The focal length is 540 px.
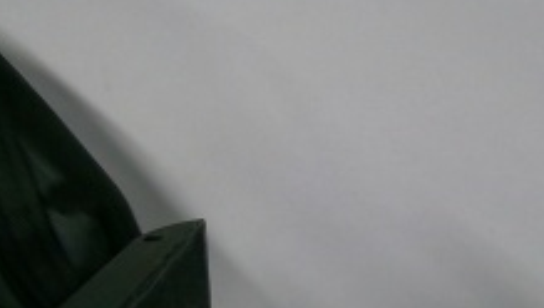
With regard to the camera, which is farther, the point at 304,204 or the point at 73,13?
the point at 73,13

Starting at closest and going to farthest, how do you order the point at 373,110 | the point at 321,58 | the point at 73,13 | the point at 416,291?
the point at 416,291 → the point at 373,110 → the point at 321,58 → the point at 73,13

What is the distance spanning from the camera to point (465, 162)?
192 millimetres

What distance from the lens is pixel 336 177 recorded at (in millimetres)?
196

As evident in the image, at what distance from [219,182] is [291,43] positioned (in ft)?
0.247

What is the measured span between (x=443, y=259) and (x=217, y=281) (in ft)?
0.246

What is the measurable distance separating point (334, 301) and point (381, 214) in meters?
0.036

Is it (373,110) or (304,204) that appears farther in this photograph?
(373,110)

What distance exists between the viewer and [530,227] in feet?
0.567

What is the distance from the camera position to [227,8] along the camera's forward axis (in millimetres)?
260

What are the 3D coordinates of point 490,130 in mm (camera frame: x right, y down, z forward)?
(84, -9, 199)

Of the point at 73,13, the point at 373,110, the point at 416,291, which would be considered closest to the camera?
the point at 416,291

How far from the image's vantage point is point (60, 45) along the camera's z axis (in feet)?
0.844

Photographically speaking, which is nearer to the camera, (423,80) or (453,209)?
(453,209)

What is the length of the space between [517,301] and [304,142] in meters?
0.096

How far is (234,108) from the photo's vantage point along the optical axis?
223 mm

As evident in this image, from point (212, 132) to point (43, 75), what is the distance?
82 mm

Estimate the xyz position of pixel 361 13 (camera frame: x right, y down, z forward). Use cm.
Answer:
(4.1, -6.3, 24.7)

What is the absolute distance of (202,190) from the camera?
20.1 cm

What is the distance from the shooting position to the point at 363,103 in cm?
21.5

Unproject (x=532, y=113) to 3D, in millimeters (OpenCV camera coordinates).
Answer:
(102, -17, 201)

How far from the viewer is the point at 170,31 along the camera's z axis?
0.836 ft
